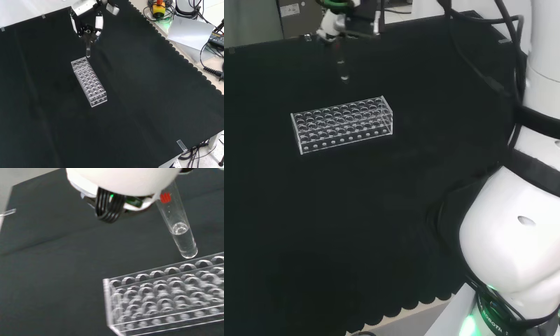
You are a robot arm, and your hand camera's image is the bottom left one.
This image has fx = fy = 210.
Relative to the camera, the spot at (207, 281) sits at a depth of 36.9 centimeters.
In camera coordinates, the spot at (165, 230) has a depth of 47.0 centimeters.
The distance between the lens and the spot at (53, 329) is 42.2 centimeters.
Out of the rack at (168, 297) and the spot at (62, 289), the one further from the camera is the spot at (62, 289).
Seen from the camera, the spot at (12, 331) lies at a depth of 45.0 centimeters.
As far as I can tell, the spot at (58, 314) is 43.8 centimeters from the camera.
From where the picture was taken, the spot at (52, 325) is about 42.8 centimeters away.
The actual distance between the rack at (168, 297) and the spot at (165, 230) is close to 15.8 centimeters.
